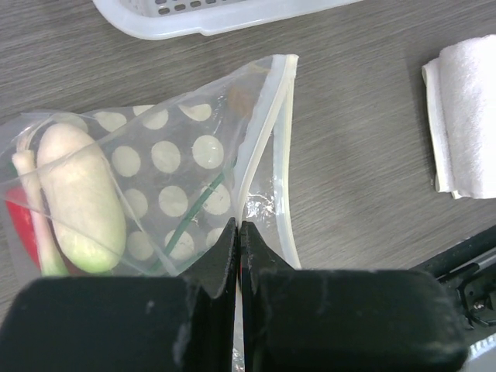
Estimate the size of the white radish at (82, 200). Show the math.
Real size ≈ 13.4 cm
Endpoints: (60, 123), (103, 271)
Size in pixels = √((103 − 60)² + (271 − 123)²) = 154 px
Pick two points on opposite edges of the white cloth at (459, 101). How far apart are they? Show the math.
Real size ≈ 17.7 cm
Endpoints: (459, 43), (459, 197)
Size in pixels = 197 − 43 = 154 px
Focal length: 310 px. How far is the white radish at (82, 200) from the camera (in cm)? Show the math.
Distance from the camera = focal length × real size / size in pixels = 310 × 13.4 / 154 = 27.0 cm
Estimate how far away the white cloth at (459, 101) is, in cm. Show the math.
Distance from the camera = focal length × real size / size in pixels = 310 × 17.7 / 154 = 35.6 cm
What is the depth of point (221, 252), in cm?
10.0
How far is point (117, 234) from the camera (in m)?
0.274
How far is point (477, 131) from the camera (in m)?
0.328
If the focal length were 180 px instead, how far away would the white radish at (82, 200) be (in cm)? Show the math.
Distance from the camera = focal length × real size / size in pixels = 180 × 13.4 / 154 = 15.7 cm
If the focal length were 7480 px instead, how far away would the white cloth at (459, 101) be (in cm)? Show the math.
Distance from the camera = focal length × real size / size in pixels = 7480 × 17.7 / 154 = 859.7 cm
